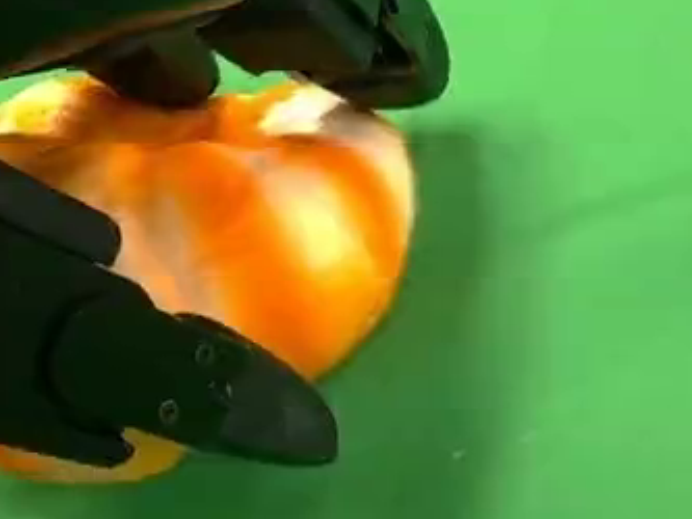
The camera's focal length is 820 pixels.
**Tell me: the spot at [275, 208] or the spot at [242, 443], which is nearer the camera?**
spot at [242, 443]

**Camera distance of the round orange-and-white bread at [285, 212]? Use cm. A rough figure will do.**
14

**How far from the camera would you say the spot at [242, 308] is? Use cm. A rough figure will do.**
13

